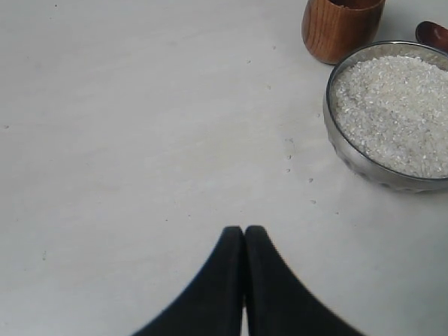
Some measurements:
- Compute the lateral displacement of the cup @ x=340, y=20 from the center of the fingertips. Round it.
- right 4 inches
- Compute the x-y correction (end-effector frame, no approach) needed to point the gripper at the spoon @ x=431, y=34. Round it.
- right 9 inches, then up 2 inches
- In the approach direction, what's the distance between the fingertips and the spoon @ x=431, y=34? Round it.
- 14 inches
- How far is the bowl @ x=368, y=168 beyond where the jaws currently end, along the gripper axis? Round it.
- 6 inches
- What's the along-axis gap between the gripper tips and the cup @ x=340, y=20? Round it.
- 11 inches
